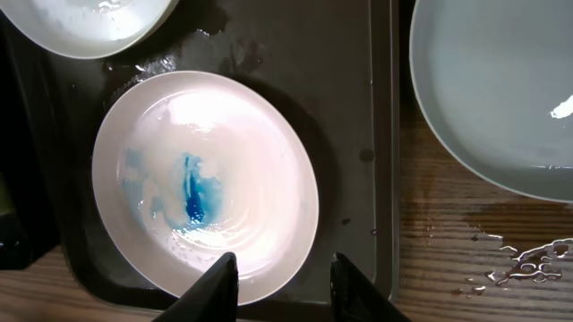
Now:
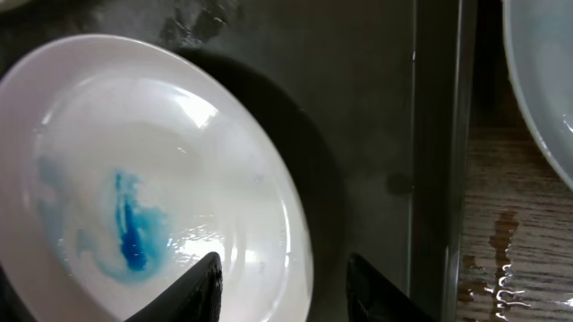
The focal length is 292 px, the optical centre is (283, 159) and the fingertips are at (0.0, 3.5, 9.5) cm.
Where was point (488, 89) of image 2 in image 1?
[412, 100]
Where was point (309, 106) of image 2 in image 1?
[313, 111]
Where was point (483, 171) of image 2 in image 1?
[412, 146]
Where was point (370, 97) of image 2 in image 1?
[348, 105]
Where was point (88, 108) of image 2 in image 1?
[166, 114]
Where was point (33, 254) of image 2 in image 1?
[121, 216]
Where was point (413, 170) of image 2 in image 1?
[374, 147]
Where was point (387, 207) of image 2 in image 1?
[361, 169]
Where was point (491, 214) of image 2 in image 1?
[419, 170]
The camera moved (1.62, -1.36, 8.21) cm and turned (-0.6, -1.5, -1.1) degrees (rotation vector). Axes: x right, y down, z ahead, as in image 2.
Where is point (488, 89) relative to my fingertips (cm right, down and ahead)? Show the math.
In image 1: (412, 100)
Lens distortion: small
Without the rotation = (412, 100) rotated by (0.6, 1.5, 1.1) degrees = (423, 99)
Parallax in x = 423 − 488 = -65 px
Pixels from centre = 423 − 283 = 140 px
Depth = (focal length × move right − pixels from centre × move ahead) ÷ parallax = (292 × 1.62 − 140 × 8.21) ÷ (-65) = (473.04 − 1149.4) ÷ (-65) = -676.36 ÷ (-65) = 10.4 cm
Right of the camera = (x − centre x) × depth ÷ focal length = (488 − 283) × 10.4 ÷ 292 = 7.3 cm
Down from the camera = (y − centre y) × depth ÷ focal length = (89 − 159) × 10.4 ÷ 292 = -2.5 cm
Offset = (right, down, depth) − fingertips = (7.3, -2.5, 10.4) − (0.0, 3.5, 9.5) = (7.3, -6.0, 0.9) cm
If I closed now, would that point be between the fingertips? no
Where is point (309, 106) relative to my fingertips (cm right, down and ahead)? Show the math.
In image 1: (313, 111)
Lens distortion: small
Without the rotation = (313, 111) rotated by (0.6, 1.5, 1.1) degrees = (322, 108)
Parallax in x = 322 − 309 = 13 px
Pixels from centre = 322 − 283 = 39 px
Depth = (focal length × move right − pixels from centre × move ahead) ÷ parallax = (292 × 1.62 − 39 × 8.21) ÷ 13 = (473.04 − 320.19) ÷ 13 = 152.85 ÷ 13 = 11.8 cm
Right of the camera = (x − centre x) × depth ÷ focal length = (309 − 283) × 11.8 ÷ 292 = 1.1 cm
Down from the camera = (y − centre y) × depth ÷ focal length = (106 − 159) × 11.8 ÷ 292 = -2.1 cm
Offset = (right, down, depth) − fingertips = (1.1, -2.1, 11.8) − (0.0, 3.5, 9.5) = (1.1, -5.6, 2.3) cm
If I closed now, would that point be between the fingertips? no
